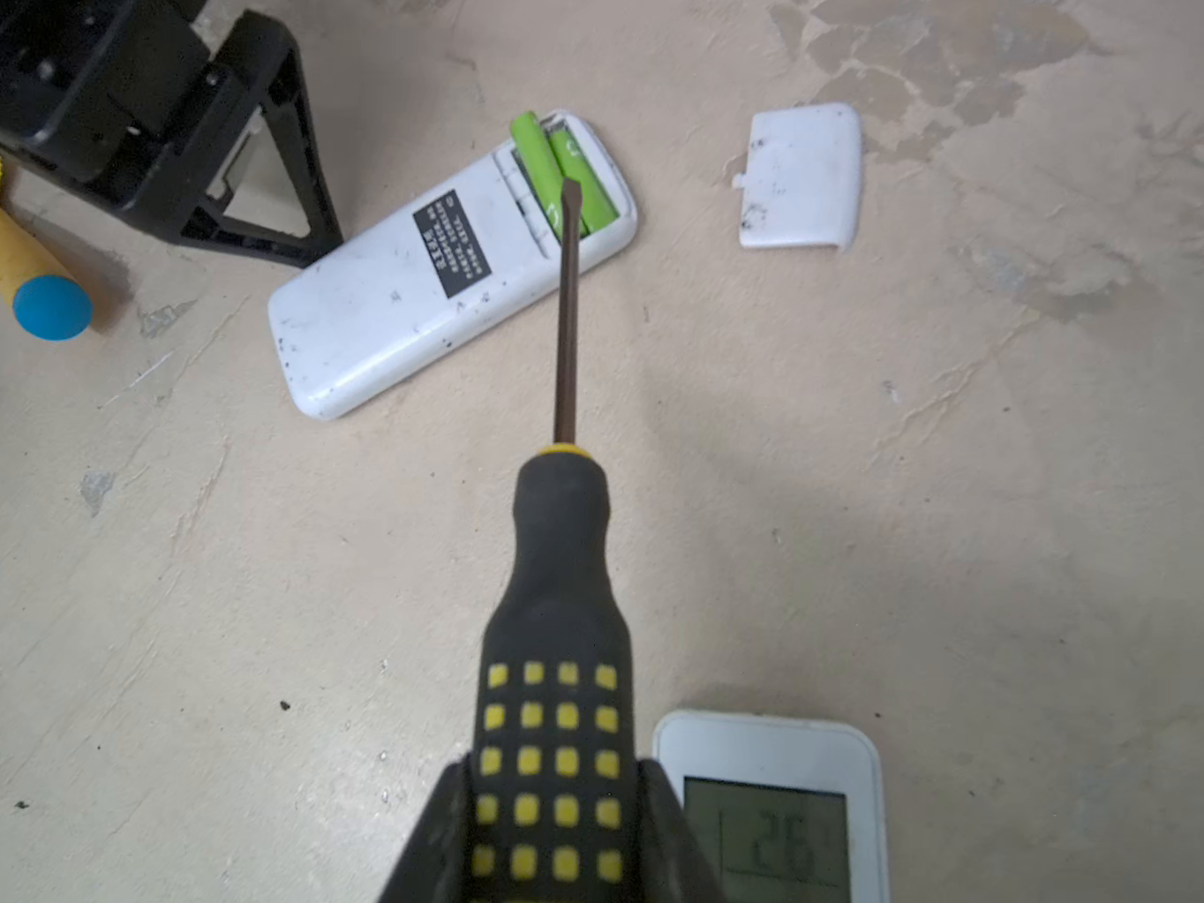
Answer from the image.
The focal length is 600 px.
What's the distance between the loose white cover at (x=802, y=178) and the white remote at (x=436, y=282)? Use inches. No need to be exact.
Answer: 5 inches
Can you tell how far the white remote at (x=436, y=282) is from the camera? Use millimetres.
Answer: 203 millimetres
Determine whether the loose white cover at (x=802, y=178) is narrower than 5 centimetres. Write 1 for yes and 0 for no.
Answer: 1
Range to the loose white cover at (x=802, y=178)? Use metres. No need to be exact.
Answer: 0.19 metres
